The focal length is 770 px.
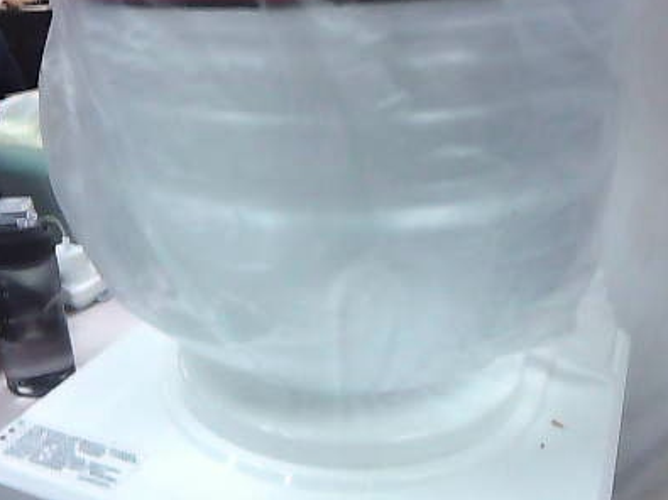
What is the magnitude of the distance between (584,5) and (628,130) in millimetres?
227

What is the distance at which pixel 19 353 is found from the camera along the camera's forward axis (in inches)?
30.54

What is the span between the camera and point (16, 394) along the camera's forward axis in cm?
79.7

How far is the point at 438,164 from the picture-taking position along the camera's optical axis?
0.276 m

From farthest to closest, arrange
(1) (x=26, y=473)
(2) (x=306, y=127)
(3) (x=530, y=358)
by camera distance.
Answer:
(3) (x=530, y=358)
(1) (x=26, y=473)
(2) (x=306, y=127)

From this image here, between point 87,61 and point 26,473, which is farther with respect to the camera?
point 26,473

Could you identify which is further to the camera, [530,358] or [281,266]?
[530,358]

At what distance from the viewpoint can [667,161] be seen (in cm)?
48.1

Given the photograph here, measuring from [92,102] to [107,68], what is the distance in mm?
21

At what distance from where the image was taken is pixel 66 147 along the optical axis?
35.2 centimetres

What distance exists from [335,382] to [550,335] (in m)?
0.102

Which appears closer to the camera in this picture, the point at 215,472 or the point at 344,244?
the point at 344,244

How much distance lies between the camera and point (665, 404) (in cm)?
53.5

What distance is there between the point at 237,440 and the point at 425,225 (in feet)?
0.525

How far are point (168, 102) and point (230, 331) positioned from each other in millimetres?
96

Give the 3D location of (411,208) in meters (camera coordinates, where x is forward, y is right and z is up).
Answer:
(0.281, 0.028, 0.015)

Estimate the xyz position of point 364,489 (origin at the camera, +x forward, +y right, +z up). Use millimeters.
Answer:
(350, 14, -110)

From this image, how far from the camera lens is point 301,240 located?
28.4 cm

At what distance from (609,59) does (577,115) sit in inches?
0.92

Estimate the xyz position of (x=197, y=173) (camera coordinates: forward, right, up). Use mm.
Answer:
(282, -50, 28)

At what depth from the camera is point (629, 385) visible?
0.540m

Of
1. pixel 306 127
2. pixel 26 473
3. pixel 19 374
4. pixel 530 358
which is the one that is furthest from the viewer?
pixel 19 374

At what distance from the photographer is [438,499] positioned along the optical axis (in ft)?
1.132
